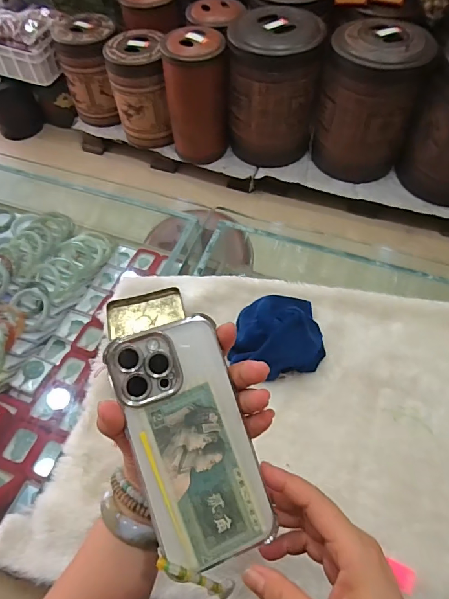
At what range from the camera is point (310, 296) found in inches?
24.05

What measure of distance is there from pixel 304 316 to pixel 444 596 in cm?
33.7

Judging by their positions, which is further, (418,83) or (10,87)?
(10,87)

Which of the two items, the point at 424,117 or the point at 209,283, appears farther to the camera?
the point at 424,117

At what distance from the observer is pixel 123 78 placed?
1747 millimetres

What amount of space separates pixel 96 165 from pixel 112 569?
225.9 cm

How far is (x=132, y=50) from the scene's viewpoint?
1.708m

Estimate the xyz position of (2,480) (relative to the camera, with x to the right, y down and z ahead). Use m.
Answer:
(-0.308, 0.250, 0.564)

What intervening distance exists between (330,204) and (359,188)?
0.147m

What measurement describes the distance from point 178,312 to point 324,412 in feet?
0.805

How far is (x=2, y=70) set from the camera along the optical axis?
6.750 feet

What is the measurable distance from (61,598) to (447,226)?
1.922m

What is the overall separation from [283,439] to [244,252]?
0.706 metres

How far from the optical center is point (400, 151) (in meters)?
1.678

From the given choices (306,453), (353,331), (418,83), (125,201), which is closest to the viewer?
(306,453)

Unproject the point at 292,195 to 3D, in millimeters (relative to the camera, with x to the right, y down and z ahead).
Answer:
(320, -485, 1889)

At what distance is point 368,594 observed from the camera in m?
0.233

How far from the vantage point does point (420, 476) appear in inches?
18.87

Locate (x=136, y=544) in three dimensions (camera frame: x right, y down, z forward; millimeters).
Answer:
(-67, 186, 309)

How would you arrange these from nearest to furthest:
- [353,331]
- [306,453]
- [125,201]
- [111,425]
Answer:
[111,425] → [306,453] → [353,331] → [125,201]

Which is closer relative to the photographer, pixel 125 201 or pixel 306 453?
pixel 306 453

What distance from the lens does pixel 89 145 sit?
87.20 inches

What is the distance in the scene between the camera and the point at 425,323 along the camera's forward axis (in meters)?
0.584
